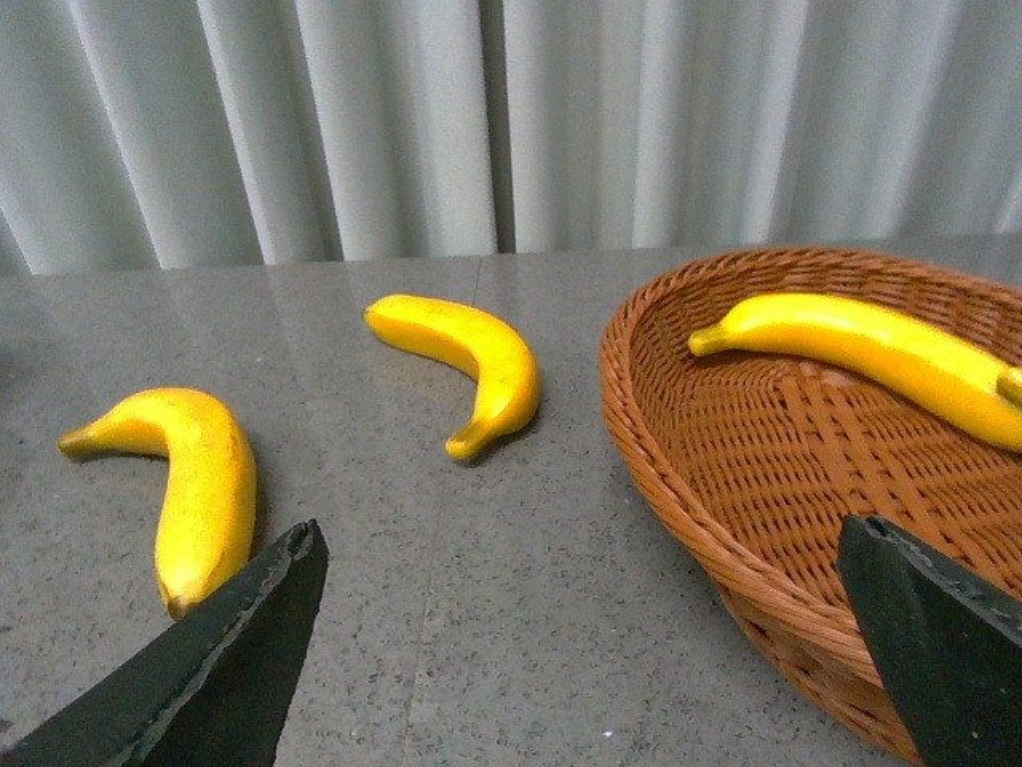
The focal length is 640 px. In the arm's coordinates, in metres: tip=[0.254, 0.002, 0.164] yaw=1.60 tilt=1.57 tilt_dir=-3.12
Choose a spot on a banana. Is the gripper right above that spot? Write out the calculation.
Banana: at (863, 342)
Where the gripper would land: below the image
Error right in the image: about 0.188 m
Error up in the image: about 0.255 m
Image right, in the arm's axes = (cos(yaw), sin(yaw)) = (cos(1.60), sin(1.60)) = (-0.029, 1.000)
Image up, in the arm's axes = (-sin(yaw), cos(yaw)) = (-1.000, -0.029)
Move = error right * image right + error up * image up = 0.188 * (-0.029, 1.000) + 0.255 * (-1.000, -0.029) = (-0.260, 0.181) m
Target = tip + move = (0.254, 0.002) + (-0.260, 0.181) = (-0.006, 0.183) m
Length of the move = sqrt((-0.260)^2 + 0.181^2) = 0.317 m
Lined up (within 0.02 m)? 0.317 >= 0.02, so no
